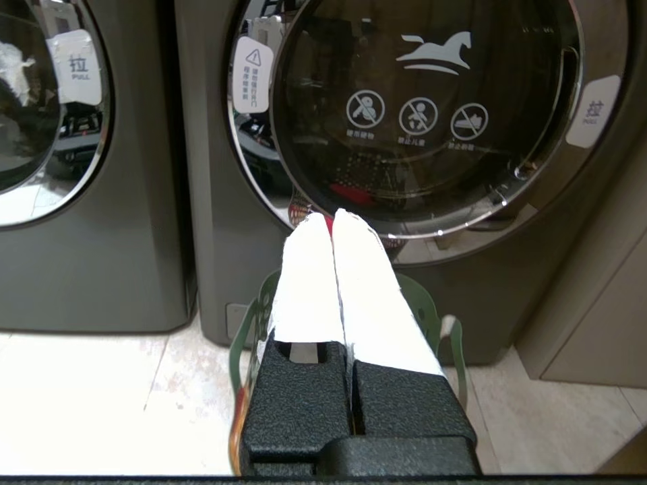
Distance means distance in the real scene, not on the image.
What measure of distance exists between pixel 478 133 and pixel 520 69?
0.311ft

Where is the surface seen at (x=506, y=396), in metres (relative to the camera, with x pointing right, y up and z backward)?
(0.383, -0.324, -0.940)

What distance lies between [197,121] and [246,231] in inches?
7.80

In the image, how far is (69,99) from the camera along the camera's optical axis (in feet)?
1.967

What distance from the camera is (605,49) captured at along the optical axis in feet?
1.871

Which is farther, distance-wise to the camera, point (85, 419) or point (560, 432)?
point (560, 432)

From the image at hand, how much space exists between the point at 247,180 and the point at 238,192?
0.032m

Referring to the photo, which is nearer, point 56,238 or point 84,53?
point 84,53

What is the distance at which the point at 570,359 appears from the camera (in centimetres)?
93.6

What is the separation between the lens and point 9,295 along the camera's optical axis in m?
0.814

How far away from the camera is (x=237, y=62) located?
56.3 centimetres

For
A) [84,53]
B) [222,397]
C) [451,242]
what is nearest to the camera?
[84,53]

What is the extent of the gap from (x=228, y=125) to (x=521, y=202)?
46.2cm

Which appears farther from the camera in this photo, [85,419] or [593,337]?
[593,337]

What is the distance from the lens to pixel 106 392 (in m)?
0.814

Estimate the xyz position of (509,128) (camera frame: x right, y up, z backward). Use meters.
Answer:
(0.264, 0.163, -0.637)

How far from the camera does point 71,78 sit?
584mm

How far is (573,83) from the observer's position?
1.948ft

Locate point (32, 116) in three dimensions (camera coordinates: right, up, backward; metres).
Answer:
(-0.434, 0.187, -0.615)

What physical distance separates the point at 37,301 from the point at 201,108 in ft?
1.802

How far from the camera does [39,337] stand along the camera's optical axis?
89.1 cm

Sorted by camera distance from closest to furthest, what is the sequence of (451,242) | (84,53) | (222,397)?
(84,53)
(451,242)
(222,397)

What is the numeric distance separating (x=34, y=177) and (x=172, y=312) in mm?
374
